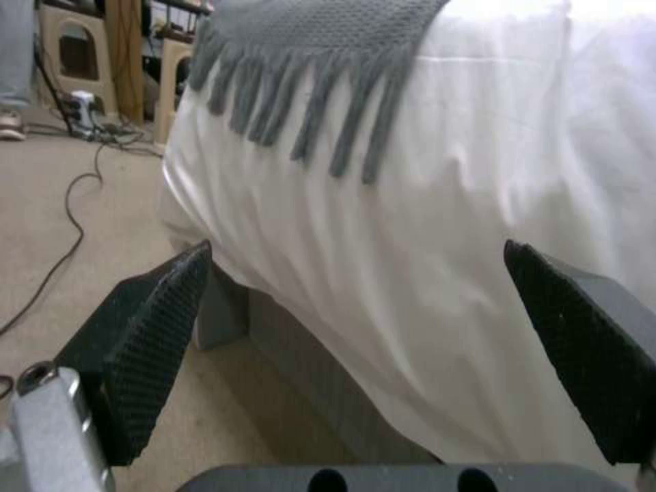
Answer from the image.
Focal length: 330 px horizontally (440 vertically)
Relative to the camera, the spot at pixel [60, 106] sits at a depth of 148.3 cm.
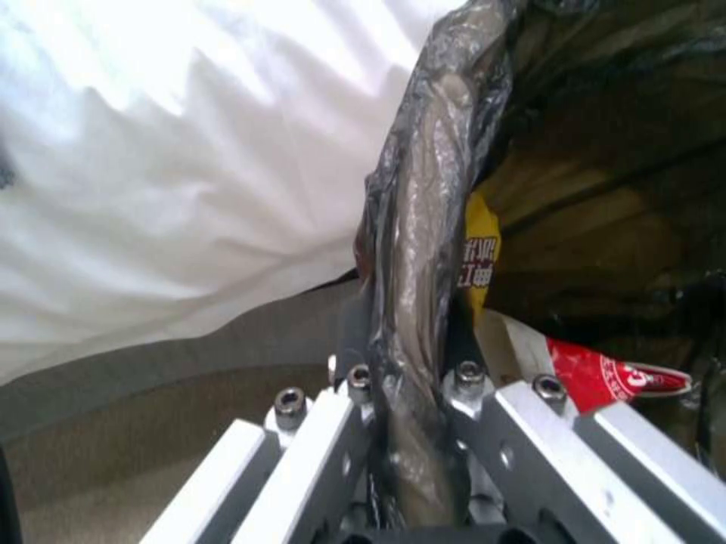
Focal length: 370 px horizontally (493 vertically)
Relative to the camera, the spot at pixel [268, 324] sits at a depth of 55.3 cm.
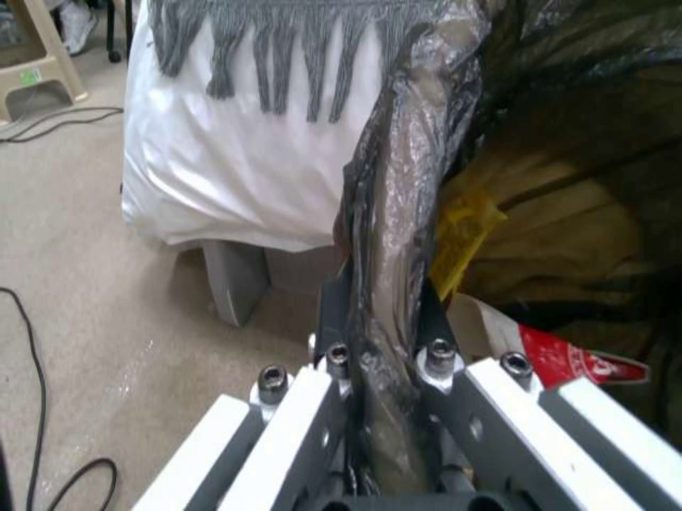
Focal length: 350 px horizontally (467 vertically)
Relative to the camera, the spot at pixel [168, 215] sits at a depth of 56.5 cm.
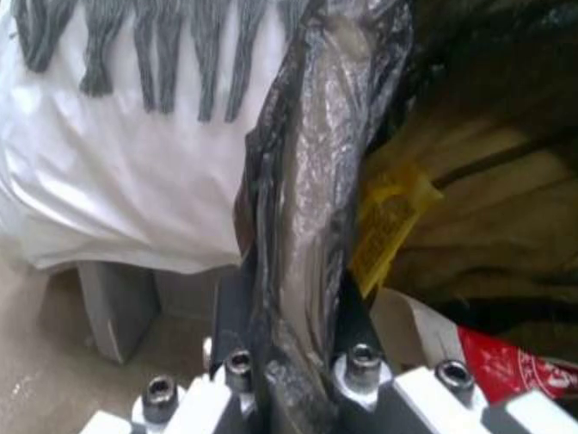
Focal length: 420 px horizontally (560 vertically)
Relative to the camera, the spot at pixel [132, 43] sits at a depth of 42.6 cm.
